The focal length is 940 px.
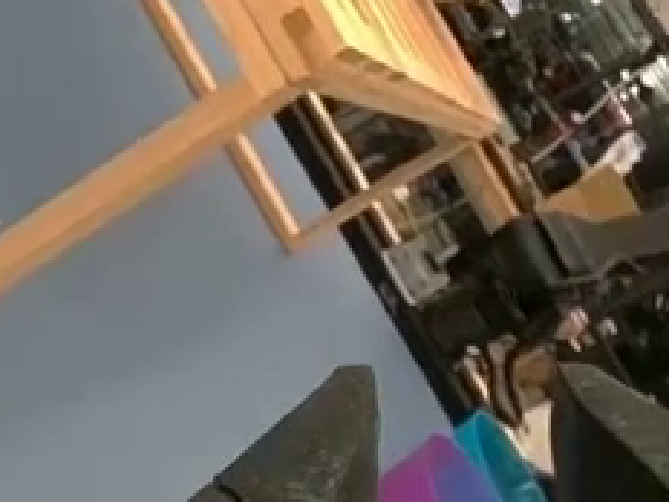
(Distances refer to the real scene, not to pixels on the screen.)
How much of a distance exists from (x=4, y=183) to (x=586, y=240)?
1.697 feet

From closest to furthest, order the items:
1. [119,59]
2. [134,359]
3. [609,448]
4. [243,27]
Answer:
[609,448] → [243,27] → [134,359] → [119,59]

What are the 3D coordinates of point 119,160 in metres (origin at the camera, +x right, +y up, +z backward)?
(-0.056, 0.024, -0.248)

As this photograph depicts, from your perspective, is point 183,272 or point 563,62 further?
point 563,62

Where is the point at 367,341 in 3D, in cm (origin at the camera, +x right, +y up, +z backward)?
(2.4, -6.3, -65.1)

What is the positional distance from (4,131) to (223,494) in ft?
1.151

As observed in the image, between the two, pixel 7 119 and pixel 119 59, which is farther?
pixel 119 59

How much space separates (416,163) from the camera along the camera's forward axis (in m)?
0.599

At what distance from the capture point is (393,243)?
0.777 m

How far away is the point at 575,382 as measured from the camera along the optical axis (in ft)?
0.324

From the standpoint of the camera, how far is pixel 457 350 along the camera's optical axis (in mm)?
753

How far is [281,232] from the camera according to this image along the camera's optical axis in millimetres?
606

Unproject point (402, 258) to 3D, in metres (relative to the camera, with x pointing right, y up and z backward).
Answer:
(0.057, -0.006, -0.777)

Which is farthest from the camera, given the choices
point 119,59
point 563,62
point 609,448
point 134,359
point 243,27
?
point 563,62

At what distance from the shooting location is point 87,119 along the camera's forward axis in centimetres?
46.3

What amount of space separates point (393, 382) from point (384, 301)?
9.7cm

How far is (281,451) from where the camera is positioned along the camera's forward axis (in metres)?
0.081

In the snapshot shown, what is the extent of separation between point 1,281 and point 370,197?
36.2 cm

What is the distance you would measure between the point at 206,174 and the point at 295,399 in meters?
0.152

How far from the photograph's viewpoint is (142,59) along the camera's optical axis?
1.875 ft

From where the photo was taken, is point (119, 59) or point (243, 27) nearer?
point (243, 27)

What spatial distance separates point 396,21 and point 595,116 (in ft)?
9.454

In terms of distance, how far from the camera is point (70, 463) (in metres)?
0.317
